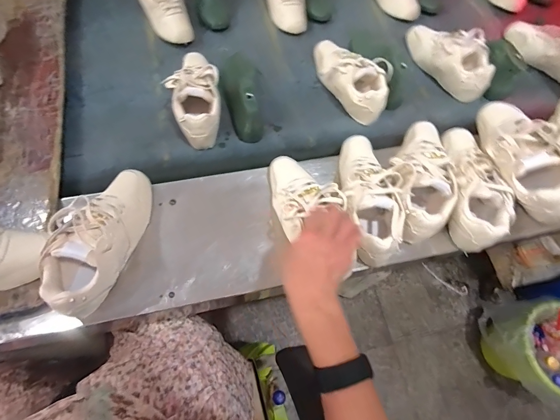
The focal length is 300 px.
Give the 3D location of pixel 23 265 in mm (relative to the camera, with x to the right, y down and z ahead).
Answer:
(-394, 85, 465)

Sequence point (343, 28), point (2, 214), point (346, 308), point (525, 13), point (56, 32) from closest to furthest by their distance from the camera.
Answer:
point (2, 214), point (56, 32), point (343, 28), point (525, 13), point (346, 308)

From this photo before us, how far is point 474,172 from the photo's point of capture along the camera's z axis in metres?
0.55

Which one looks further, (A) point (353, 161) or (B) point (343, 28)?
(B) point (343, 28)

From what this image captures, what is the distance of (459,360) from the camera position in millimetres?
1291

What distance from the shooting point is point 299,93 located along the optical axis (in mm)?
781

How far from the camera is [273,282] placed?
0.52 meters

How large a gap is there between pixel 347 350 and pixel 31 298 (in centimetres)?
49.6

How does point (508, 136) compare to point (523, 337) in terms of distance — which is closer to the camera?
point (508, 136)

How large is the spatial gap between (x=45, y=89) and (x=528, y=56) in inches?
49.20

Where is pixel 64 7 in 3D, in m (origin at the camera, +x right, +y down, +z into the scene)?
(-0.569, -0.535, 0.799)

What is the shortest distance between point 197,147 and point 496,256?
1285 millimetres

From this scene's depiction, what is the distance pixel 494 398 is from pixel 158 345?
145.7 cm

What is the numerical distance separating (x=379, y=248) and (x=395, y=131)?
14.90 inches

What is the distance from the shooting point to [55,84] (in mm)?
673

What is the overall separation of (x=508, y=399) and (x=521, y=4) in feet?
4.89

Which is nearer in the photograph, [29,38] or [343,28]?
[29,38]

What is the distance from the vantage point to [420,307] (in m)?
1.37

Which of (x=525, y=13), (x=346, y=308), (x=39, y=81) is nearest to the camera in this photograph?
(x=39, y=81)

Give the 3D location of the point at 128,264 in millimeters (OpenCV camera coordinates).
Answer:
(-269, 97, 537)

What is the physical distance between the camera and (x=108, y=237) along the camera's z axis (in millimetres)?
469

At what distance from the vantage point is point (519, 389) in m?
1.36

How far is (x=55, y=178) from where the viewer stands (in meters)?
0.58
